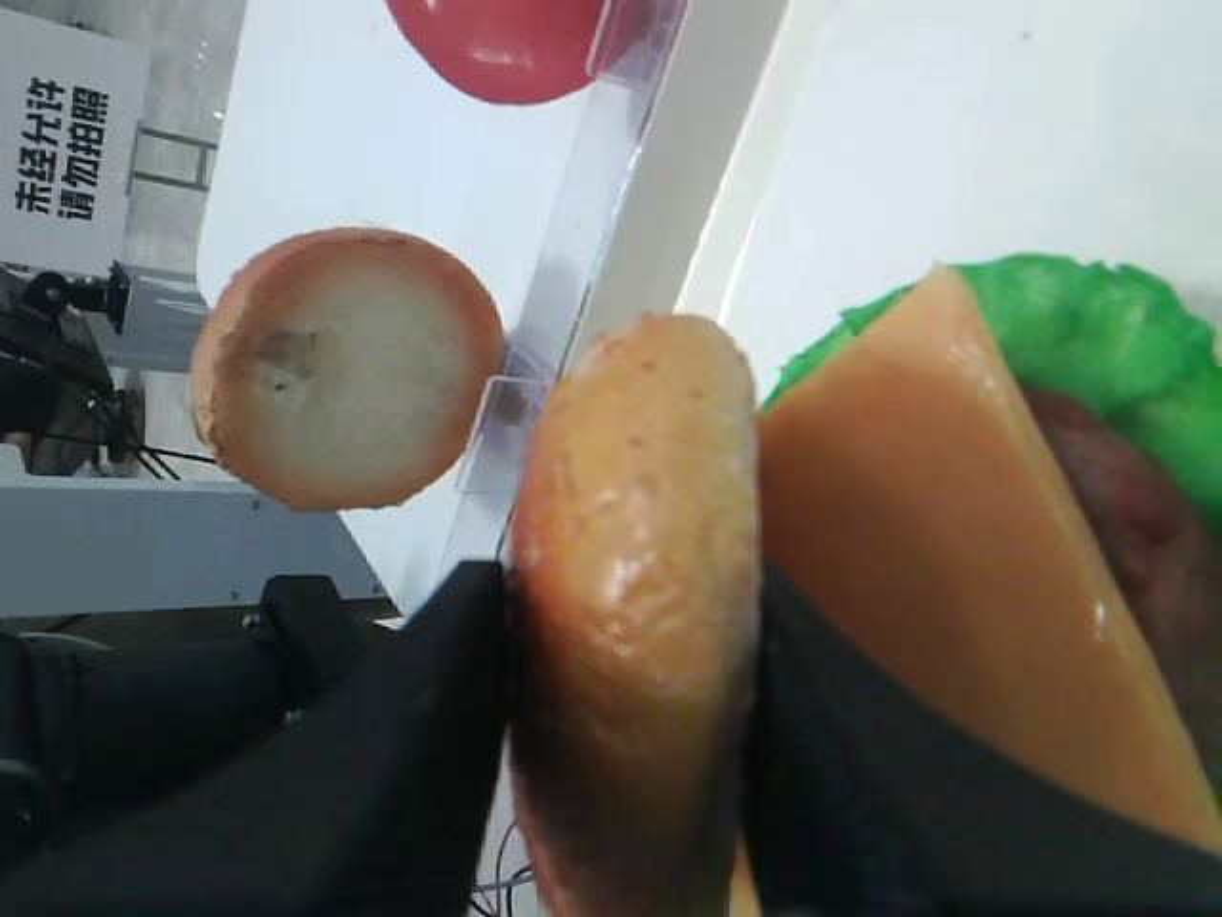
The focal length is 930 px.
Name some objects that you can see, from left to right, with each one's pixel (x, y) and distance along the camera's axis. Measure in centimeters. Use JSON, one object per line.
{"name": "white sign", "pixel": [73, 100], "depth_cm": 273.0}
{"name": "round bread bun", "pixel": [337, 369], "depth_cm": 28.9}
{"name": "red tomato", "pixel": [512, 52], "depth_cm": 26.0}
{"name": "round bread bun", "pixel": [636, 549], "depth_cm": 9.3}
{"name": "orange cheese slice", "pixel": [911, 490], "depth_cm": 14.1}
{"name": "green lettuce", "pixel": [1119, 341], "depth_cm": 14.8}
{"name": "brown meat patty", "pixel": [1158, 547], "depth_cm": 12.4}

